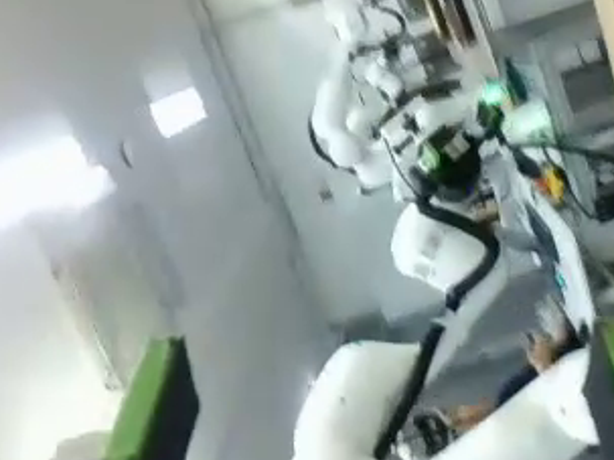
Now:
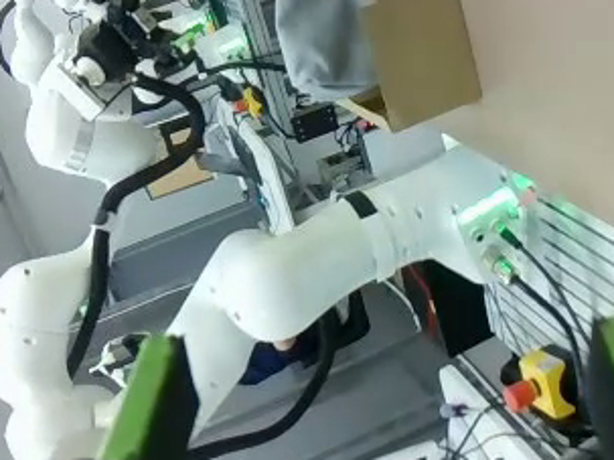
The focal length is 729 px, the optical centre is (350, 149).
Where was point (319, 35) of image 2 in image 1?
out of view
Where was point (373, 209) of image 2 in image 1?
out of view
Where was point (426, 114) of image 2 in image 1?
out of view
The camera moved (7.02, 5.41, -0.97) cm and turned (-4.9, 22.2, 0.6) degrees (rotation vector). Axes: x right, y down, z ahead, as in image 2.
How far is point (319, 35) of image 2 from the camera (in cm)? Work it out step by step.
In image 1: out of view, so can't triangulate
Depth ≈ 61.7 cm
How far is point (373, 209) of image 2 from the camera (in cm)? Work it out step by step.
In image 1: out of view, so can't triangulate
Depth ≈ 88.0 cm
